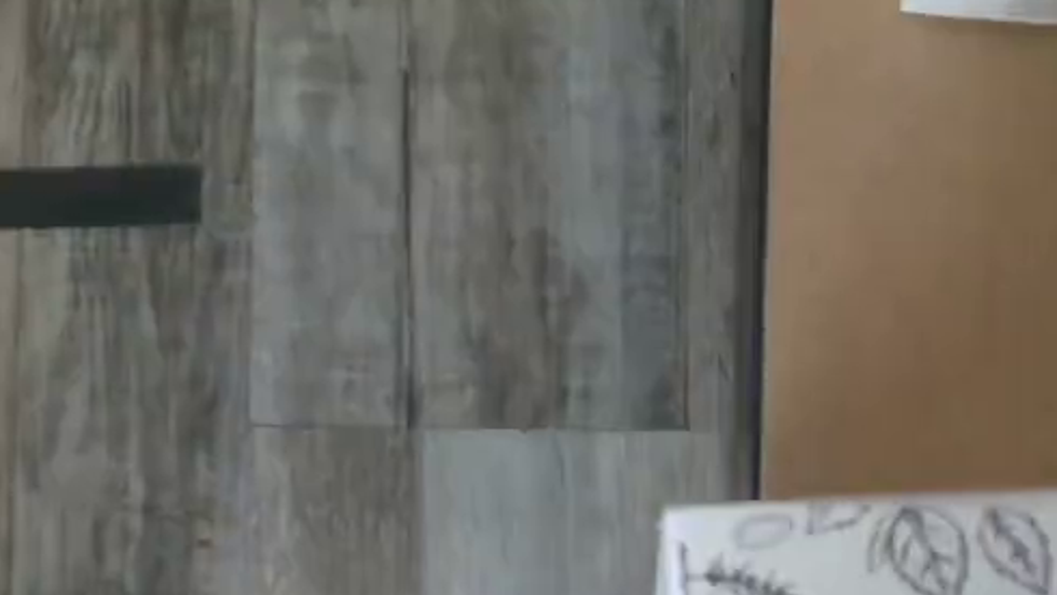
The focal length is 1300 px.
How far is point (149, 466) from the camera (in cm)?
39.9
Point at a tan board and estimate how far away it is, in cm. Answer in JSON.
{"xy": [1036, 281], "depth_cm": 32.8}
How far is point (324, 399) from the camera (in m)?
0.400
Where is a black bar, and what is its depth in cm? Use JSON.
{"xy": [102, 195], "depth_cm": 40.3}
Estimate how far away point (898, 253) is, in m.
0.328
